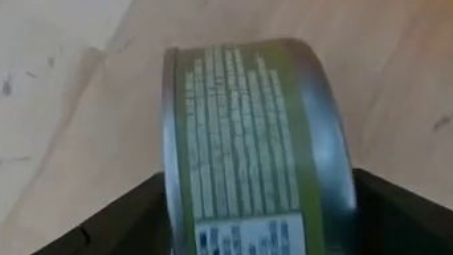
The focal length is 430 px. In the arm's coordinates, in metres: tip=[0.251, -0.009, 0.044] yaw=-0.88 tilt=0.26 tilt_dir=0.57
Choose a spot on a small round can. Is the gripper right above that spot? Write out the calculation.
Small round can: pixel (253, 197)
Spot straight below the gripper: (257, 184)
Error right in the image ~ -0.004 m
Error up in the image ~ 0.006 m (measured in the arm's xy plane; from this camera angle, the point appears below the landing spot)
Image right, in the arm's axes = (cos(yaw), sin(yaw)) = (cos(-0.88), sin(-0.88)) = (0.637, -0.771)
Image up, in the arm's axes = (-sin(yaw), cos(yaw)) = (0.771, 0.637)
Move = error right * image right + error up * image up = -0.004 * (0.637, -0.771) + 0.006 * (0.771, 0.637) = (0.002, 0.007) m
Goal = tip + move = (0.251, -0.009) + (0.002, 0.007) = (0.253, -0.002) m
Distance to move = sqrt(0.002**2 + 0.007**2) = 0.007 m
Lined up (within 0.02 m)? 0.007 < 0.02, so yes
